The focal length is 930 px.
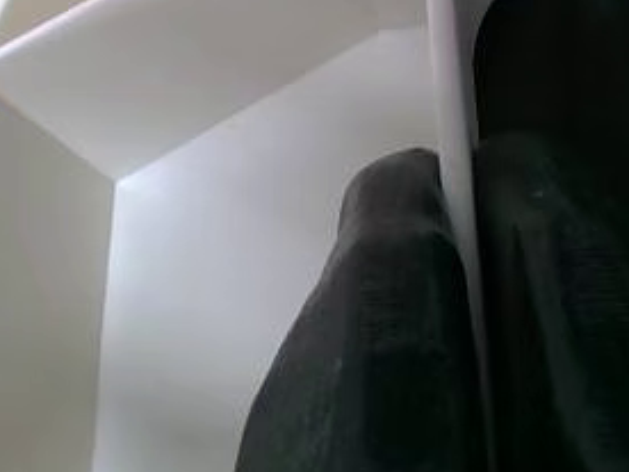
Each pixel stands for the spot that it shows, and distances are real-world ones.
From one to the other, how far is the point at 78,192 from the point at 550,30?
0.235 feet

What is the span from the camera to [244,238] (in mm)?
133

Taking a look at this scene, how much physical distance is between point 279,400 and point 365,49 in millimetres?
79

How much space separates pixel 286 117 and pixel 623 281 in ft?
0.26

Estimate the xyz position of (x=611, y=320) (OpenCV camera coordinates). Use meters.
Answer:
(0.020, 0.006, 0.063)

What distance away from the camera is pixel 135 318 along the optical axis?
0.446 ft

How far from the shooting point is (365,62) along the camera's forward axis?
0.14 meters

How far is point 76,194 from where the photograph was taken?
0.14m

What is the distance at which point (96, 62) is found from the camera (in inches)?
4.95

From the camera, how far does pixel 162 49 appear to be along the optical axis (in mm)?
126

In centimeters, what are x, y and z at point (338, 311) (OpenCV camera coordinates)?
(0.2, 0.5, 6.8)

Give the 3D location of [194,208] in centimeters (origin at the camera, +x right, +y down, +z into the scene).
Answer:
(-1.7, -0.4, 13.8)

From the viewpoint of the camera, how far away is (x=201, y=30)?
0.12 meters

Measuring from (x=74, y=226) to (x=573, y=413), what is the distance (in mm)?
94

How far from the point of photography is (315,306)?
0.07 m

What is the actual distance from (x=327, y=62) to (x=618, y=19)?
4.3 centimetres

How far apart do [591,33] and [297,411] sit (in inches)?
3.05

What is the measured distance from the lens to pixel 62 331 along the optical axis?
131mm
